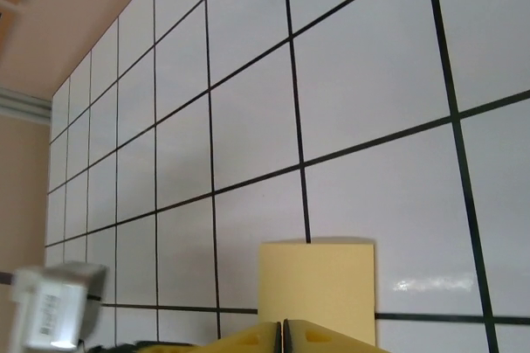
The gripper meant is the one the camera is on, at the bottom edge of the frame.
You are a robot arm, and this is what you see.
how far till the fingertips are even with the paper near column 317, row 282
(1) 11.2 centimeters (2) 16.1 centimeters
1
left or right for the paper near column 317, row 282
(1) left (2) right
2
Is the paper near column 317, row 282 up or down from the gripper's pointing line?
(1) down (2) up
1
